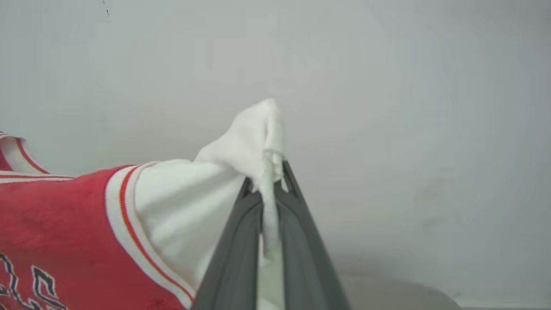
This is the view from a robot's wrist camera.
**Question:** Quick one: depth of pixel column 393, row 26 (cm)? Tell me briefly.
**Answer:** The camera is 40.8 centimetres from pixel column 393, row 26.

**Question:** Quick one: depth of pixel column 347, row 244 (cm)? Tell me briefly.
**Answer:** The camera is 63.1 centimetres from pixel column 347, row 244.

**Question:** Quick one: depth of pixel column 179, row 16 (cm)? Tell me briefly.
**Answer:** The camera is 41.8 centimetres from pixel column 179, row 16.

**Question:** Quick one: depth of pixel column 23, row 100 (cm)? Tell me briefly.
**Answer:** The camera is 51.6 centimetres from pixel column 23, row 100.

